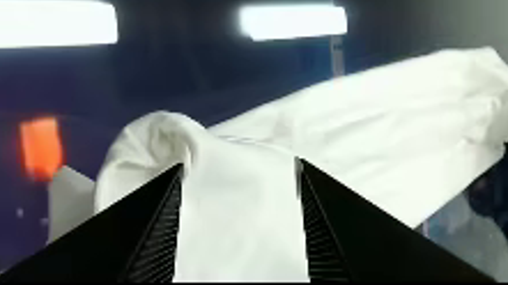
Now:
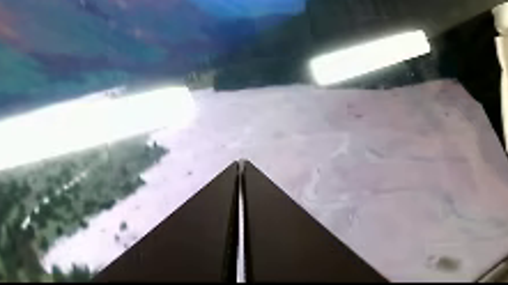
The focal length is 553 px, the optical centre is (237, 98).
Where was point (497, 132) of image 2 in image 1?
out of view
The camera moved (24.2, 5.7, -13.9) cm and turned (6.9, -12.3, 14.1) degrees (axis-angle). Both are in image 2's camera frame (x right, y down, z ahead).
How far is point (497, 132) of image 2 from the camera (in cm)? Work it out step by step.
Same point in image 1: out of view, so can't triangulate
Estimated depth ≈ 85.7 cm
